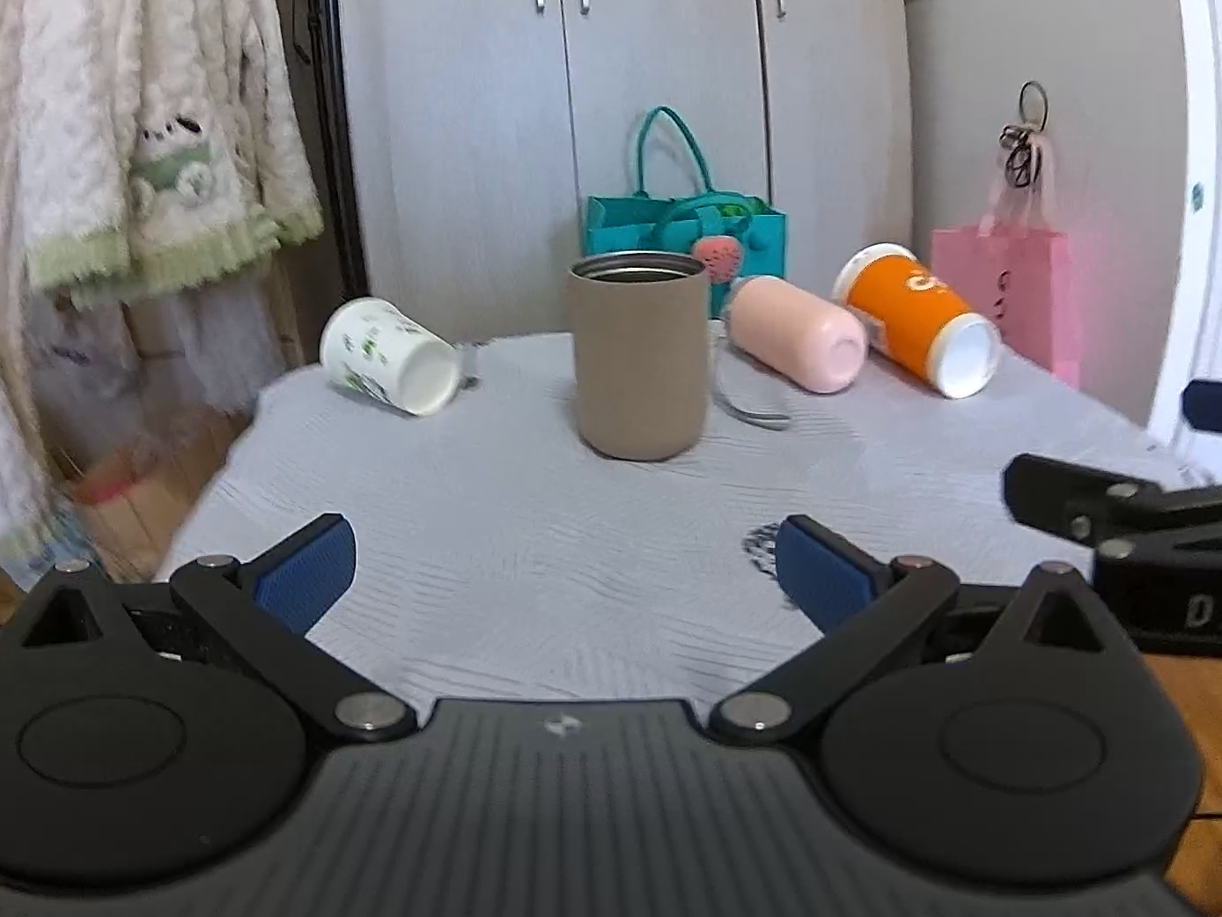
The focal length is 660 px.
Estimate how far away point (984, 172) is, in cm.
96.9
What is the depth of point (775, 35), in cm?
100.9
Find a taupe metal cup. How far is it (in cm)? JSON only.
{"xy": [640, 329], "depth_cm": 32.7}
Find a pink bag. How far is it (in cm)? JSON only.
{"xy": [1012, 269], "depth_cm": 84.8}
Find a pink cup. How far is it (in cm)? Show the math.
Pixel: (797, 334)
Endpoints: (777, 371), (813, 295)
Size in the image = √((813 - 777)² + (371 - 295)²) = 84 px
Actual size ≈ 5.8 cm
Distance = focal length × actual size / size in the image = 660 × 5.8 / 84 = 45.6 cm
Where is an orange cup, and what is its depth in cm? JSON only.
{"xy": [914, 317], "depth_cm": 41.9}
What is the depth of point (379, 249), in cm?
100.8
